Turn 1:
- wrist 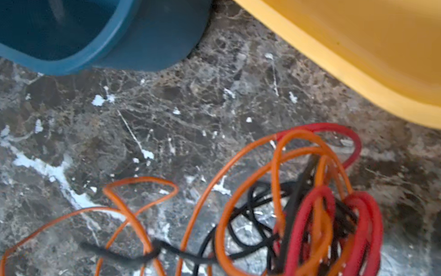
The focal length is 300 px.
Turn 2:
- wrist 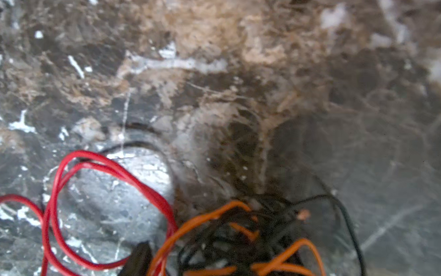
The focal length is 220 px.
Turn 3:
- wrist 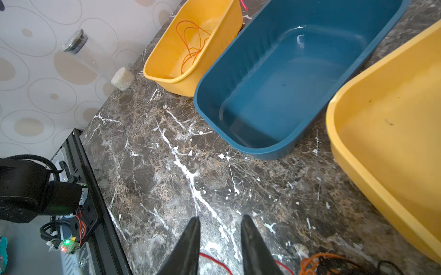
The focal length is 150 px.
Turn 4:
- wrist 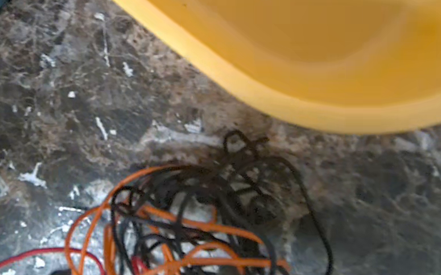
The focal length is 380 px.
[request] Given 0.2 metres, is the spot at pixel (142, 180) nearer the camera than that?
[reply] Yes
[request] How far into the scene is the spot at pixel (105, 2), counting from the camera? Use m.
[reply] Maybe 0.160 metres.
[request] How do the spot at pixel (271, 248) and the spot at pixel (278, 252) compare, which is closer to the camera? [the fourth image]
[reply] It's the spot at pixel (271, 248).
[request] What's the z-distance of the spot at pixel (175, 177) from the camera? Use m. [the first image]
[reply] The camera is 0.205 metres from the spot at pixel (175, 177).
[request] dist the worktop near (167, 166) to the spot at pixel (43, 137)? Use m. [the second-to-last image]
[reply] ~0.522 metres
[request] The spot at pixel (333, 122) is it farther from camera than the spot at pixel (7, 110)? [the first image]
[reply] No
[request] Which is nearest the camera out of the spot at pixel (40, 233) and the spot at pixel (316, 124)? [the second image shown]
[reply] The spot at pixel (316, 124) is closer.
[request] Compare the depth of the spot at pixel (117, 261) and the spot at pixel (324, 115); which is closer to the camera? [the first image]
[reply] The spot at pixel (324, 115).
